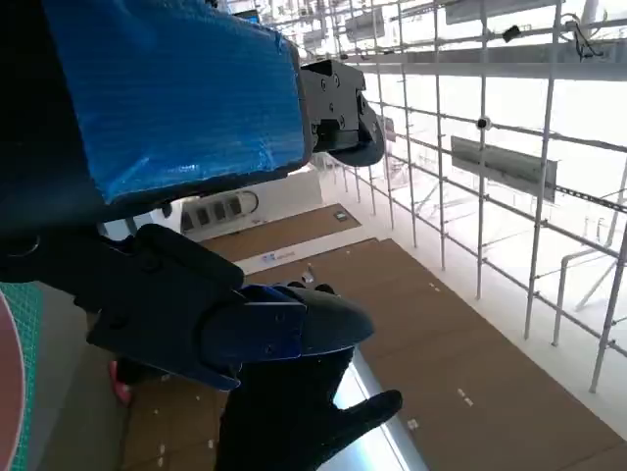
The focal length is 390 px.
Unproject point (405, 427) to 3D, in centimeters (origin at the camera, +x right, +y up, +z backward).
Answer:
(47.2, -96.0, -193.9)

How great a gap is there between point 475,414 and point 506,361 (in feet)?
1.376

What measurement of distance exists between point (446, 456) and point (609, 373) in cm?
120.6

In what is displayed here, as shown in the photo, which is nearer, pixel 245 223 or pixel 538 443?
pixel 538 443

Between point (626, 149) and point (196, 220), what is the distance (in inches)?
158.20

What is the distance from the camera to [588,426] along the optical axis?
70.70 inches

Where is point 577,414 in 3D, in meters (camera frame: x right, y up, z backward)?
(1.290, -0.857, -1.849)

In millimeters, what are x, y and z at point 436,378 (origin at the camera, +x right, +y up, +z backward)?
(697, -785, -2144)

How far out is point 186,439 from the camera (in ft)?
6.787

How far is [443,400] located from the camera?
2.019m

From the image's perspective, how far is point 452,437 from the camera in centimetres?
185.0

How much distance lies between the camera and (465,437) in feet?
6.035

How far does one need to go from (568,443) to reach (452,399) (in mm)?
521

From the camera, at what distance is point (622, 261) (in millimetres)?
2150

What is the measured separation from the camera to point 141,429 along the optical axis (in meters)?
2.165

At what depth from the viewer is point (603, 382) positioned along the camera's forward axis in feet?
7.181

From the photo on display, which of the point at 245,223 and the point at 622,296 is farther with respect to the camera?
the point at 245,223

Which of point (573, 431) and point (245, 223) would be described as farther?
point (245, 223)

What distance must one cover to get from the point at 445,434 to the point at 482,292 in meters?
1.421

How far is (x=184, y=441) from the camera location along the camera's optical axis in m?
2.059

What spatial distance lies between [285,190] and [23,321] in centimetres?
425.0
